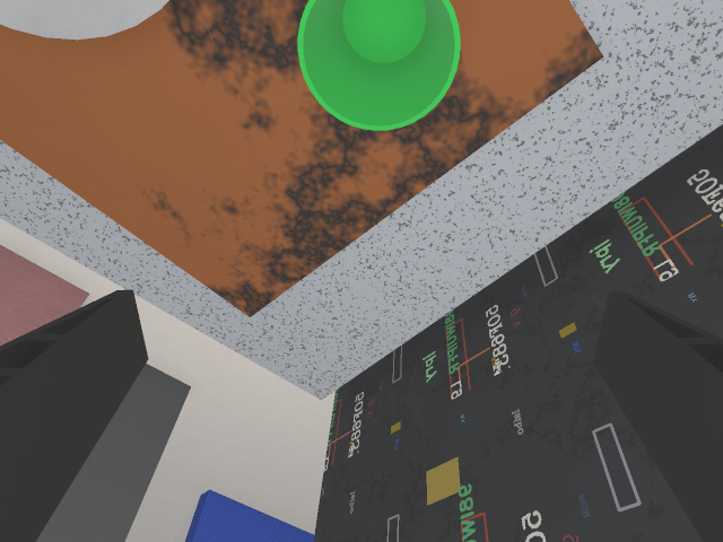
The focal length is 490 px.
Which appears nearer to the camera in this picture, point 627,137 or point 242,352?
point 627,137

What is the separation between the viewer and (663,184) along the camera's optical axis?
41.3cm

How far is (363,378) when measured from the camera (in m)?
0.623

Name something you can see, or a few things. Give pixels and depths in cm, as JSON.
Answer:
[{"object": "cup", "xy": [379, 58], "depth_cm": 34.6}]

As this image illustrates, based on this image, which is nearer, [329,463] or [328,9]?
[328,9]

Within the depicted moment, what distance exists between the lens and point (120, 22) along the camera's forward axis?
334 mm

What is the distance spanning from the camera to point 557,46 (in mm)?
336

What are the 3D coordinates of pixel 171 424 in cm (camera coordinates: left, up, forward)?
(74.7, -60.0, 190.5)

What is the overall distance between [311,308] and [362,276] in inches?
2.88

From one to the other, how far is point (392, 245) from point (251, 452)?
85.83 inches

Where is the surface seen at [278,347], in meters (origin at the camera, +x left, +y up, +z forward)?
(0.096, -0.088, 0.561)

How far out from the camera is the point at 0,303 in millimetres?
1531

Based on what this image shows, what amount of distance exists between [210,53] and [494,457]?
38.0 cm

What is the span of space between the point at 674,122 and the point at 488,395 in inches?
10.37

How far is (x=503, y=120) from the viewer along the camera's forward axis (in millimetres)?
371

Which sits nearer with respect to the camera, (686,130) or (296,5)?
(296,5)

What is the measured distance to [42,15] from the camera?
33.6cm

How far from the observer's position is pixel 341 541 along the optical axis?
1.568 feet
